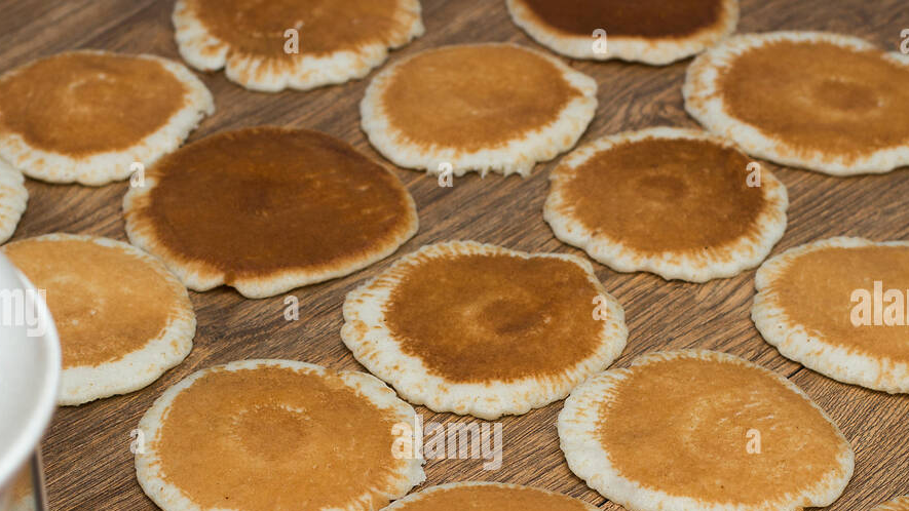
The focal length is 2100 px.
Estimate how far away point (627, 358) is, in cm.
64.1
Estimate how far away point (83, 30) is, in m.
0.771
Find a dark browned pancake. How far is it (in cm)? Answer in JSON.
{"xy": [267, 209], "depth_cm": 68.1}
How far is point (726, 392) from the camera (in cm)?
61.9
